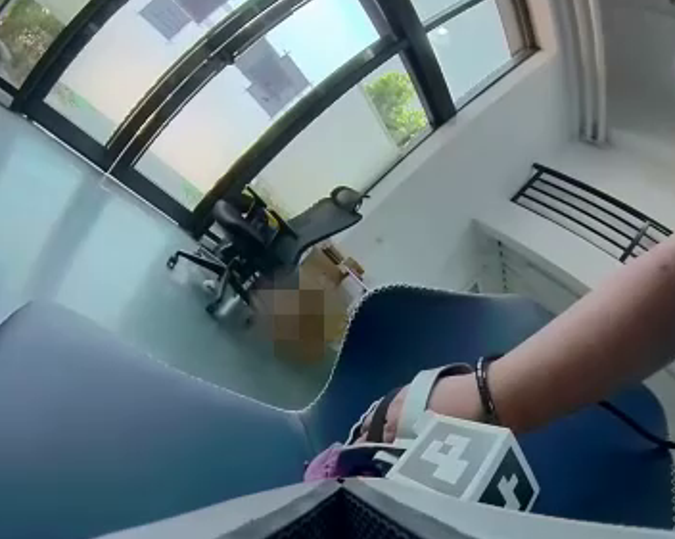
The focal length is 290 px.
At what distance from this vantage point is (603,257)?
2445 millimetres

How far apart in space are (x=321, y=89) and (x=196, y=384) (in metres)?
2.592

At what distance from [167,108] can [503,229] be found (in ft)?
11.353

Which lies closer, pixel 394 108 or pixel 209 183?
pixel 209 183

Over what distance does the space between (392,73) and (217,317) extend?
2613 mm

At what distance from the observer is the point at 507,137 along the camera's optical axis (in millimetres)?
3160

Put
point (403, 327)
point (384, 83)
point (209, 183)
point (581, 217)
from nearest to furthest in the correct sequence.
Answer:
point (403, 327) → point (209, 183) → point (384, 83) → point (581, 217)

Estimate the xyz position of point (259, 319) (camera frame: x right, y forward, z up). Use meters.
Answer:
(-0.570, 2.061, -0.352)

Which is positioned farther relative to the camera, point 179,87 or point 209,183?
point 209,183

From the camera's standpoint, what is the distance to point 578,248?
2.636m

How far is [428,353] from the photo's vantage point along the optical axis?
15.06 inches

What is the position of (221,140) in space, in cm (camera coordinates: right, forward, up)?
(-88.6, 218.6, 102.9)

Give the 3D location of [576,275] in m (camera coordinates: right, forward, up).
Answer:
(2.423, 2.508, 0.058)

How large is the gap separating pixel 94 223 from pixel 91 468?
5.236 ft

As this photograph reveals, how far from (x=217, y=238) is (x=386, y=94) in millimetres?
2037

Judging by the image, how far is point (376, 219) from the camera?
9.561ft

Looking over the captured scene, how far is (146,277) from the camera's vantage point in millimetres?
1290

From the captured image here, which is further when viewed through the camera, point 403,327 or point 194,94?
point 194,94

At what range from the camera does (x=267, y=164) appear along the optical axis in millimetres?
2387

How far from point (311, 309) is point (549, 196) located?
3.393 m

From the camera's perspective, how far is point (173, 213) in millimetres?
2212

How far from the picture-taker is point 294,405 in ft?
4.590

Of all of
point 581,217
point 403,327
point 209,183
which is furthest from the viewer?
point 581,217
